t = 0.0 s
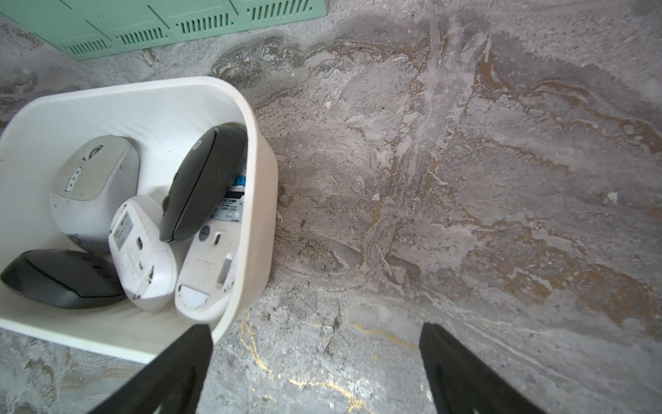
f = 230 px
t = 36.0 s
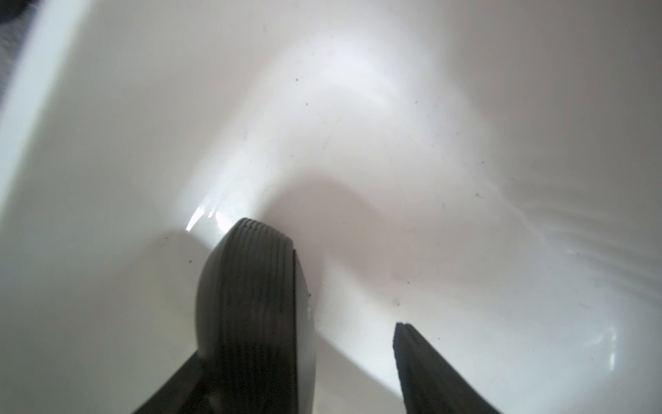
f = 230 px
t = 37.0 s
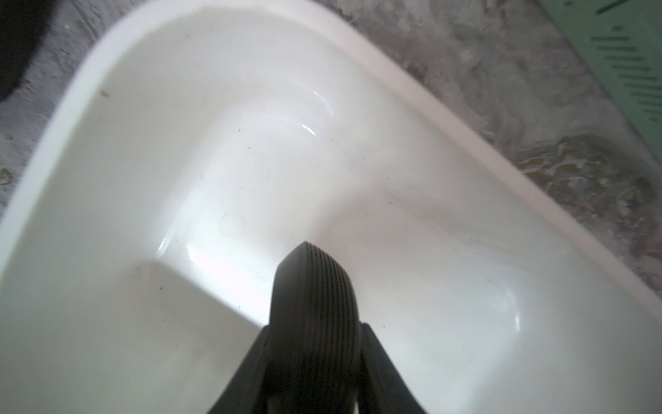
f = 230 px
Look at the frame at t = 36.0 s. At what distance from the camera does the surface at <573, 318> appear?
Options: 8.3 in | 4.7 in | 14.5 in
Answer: 4.7 in
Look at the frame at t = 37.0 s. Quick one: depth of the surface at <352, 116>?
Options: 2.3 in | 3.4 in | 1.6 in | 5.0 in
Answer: 5.0 in
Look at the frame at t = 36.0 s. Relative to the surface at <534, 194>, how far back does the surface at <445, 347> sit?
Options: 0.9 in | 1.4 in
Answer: 0.9 in
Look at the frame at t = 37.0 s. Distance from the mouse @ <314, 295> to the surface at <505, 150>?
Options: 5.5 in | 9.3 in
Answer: 5.5 in
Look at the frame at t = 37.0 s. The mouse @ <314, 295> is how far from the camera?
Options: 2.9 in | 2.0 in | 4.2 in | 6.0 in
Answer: 2.9 in
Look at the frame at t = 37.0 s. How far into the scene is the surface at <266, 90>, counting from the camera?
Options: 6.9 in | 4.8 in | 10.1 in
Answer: 4.8 in
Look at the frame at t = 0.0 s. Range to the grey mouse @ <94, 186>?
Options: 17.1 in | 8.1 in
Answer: 8.1 in
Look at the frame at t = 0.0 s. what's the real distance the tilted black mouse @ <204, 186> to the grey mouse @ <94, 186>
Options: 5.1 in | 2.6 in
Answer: 5.1 in
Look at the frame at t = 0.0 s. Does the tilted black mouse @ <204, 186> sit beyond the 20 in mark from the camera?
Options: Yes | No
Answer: No
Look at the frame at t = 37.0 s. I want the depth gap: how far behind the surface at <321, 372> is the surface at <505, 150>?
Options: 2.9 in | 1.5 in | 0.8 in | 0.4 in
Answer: 2.9 in
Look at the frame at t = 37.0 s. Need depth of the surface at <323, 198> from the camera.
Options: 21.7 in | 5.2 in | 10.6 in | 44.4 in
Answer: 5.2 in
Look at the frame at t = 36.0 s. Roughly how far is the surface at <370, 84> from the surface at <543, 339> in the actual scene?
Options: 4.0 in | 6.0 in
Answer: 6.0 in
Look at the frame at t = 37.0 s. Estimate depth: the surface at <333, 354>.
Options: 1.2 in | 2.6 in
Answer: 2.6 in
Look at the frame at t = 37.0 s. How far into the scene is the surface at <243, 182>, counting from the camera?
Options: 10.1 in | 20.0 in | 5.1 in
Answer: 5.1 in
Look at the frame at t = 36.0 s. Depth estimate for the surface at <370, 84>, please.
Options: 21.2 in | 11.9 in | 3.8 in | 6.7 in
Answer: 3.8 in
